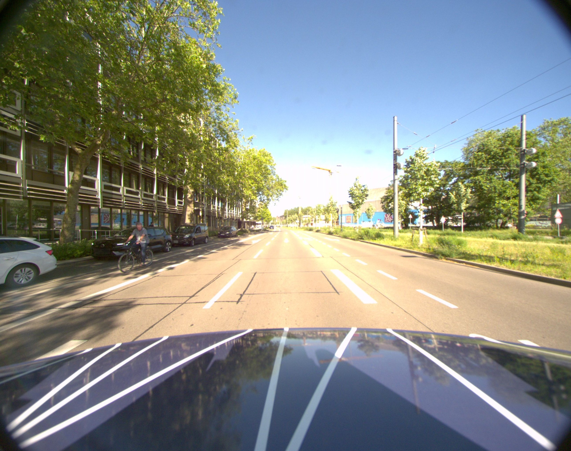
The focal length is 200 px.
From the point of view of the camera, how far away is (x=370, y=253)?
11031 millimetres

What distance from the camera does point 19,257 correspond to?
221 inches

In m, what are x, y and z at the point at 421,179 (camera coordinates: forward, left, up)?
(10.87, -7.30, 2.60)

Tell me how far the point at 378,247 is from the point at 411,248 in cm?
219

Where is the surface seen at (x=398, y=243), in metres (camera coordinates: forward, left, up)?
(14.14, -7.90, -1.11)

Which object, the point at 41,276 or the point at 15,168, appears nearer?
the point at 41,276

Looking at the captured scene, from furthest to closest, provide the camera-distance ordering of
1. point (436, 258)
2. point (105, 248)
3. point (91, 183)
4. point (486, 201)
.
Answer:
point (486, 201) → point (91, 183) → point (105, 248) → point (436, 258)

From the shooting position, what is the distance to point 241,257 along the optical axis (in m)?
10.6

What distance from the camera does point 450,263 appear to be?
7.40m

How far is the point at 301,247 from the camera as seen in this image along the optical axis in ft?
47.6

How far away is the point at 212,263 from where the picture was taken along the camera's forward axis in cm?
909

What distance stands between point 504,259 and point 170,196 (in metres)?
36.7

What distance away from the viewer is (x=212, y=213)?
37.4 metres

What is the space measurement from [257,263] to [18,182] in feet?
51.3

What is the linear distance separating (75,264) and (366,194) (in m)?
21.3

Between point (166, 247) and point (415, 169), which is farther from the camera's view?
point (166, 247)

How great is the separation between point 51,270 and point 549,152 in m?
55.2

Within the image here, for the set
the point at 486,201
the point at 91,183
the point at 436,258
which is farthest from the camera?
the point at 486,201

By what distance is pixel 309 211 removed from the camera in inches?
1932

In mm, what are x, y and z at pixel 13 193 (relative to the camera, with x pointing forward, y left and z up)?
(12511, 17067, 2120)

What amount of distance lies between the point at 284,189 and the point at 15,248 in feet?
118

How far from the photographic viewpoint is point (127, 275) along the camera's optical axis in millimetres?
7211
